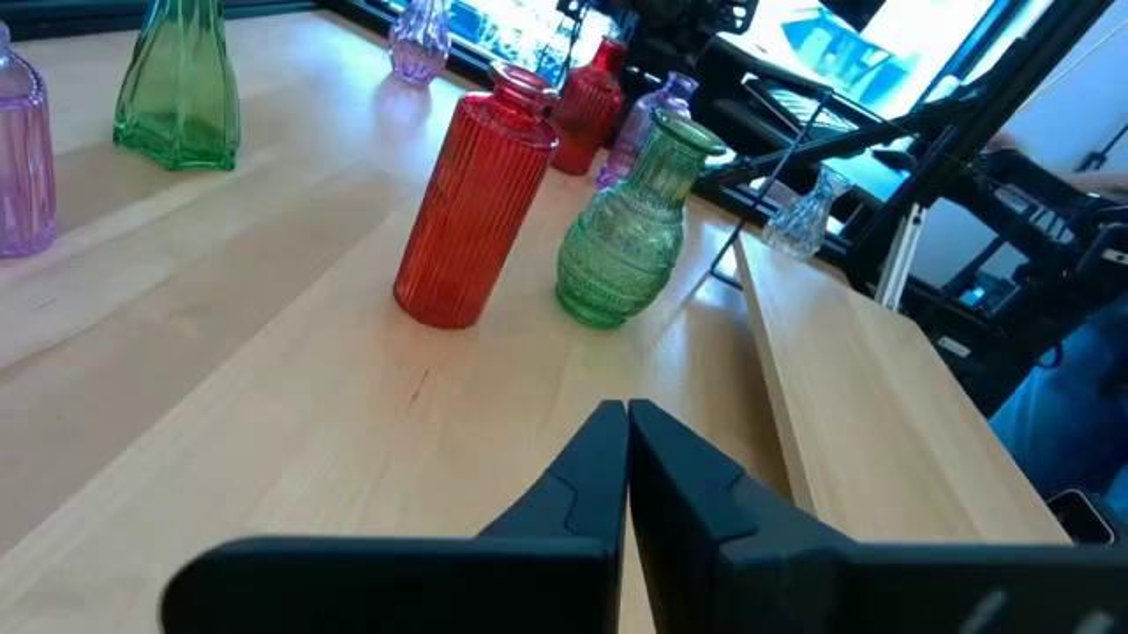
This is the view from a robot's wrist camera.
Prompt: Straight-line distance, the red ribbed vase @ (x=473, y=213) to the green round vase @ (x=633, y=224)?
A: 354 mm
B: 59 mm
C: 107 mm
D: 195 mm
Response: C

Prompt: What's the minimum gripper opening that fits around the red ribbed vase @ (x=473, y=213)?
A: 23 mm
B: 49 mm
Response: B

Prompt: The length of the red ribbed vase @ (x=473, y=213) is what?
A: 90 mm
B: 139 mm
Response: B

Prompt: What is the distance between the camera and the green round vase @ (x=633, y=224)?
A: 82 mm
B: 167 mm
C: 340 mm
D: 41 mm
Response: C

